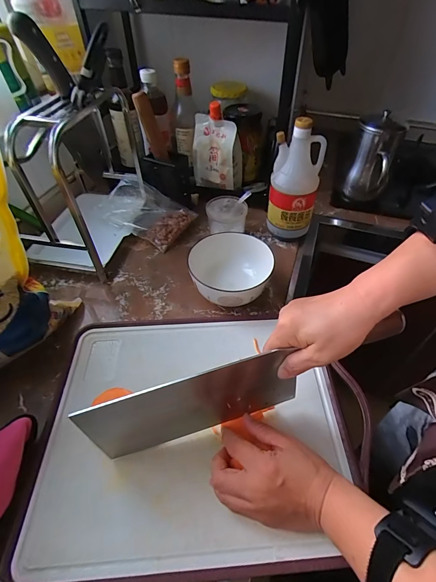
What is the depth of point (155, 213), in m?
0.610
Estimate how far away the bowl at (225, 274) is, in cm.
52.4
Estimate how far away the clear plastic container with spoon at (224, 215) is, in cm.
63.6
